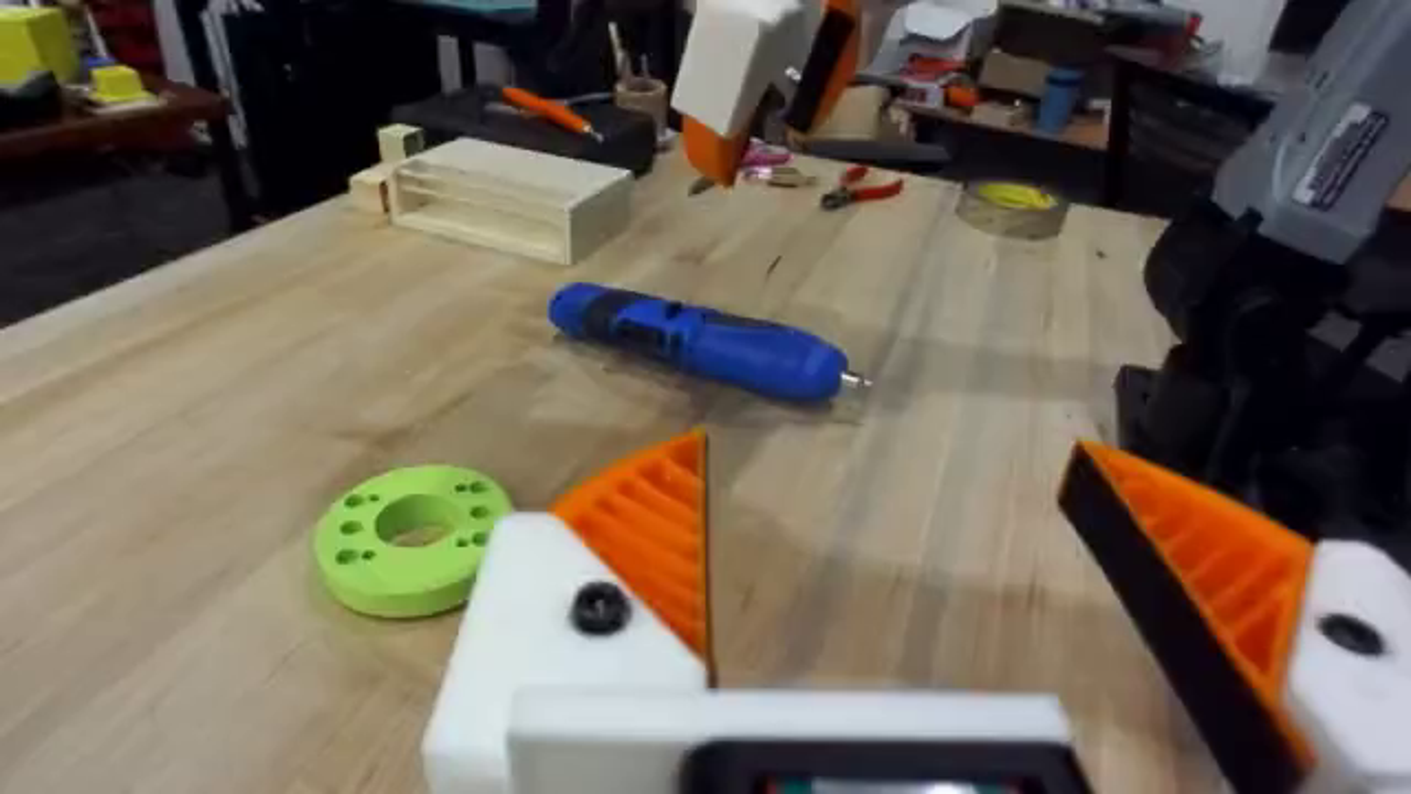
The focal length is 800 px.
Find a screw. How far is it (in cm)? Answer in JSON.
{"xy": [600, 614], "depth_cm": 12.9}
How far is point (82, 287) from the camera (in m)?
2.410
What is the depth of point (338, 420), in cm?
47.1
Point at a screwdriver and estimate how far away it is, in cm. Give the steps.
Pixel: (757, 353)
Edges: (549, 304), (870, 384)
Apparent size = sqrt((870 - 549)**2 + (384 - 304)**2) = 331 px
Actual size ~ 22.3 cm
Distance from the camera = focal length * actual size / apparent size = 800 * 22.3 / 331 = 53.9 cm
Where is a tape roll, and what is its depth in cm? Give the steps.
Pixel: (1017, 210)
Edges: (960, 204), (1065, 216)
Apparent size = sqrt((1065 - 960)**2 + (216 - 204)**2) = 106 px
Actual size ~ 10.1 cm
Distance from the camera = focal length * actual size / apparent size = 800 * 10.1 / 106 = 76.2 cm
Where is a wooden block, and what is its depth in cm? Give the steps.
Pixel: (525, 201)
Edges: (392, 176), (624, 223)
Apparent size = sqrt((624 - 392)**2 + (223 - 176)**2) = 237 px
Actual size ~ 20.6 cm
Distance from the camera = focal length * actual size / apparent size = 800 * 20.6 / 237 = 69.5 cm
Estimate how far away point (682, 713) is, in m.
0.099
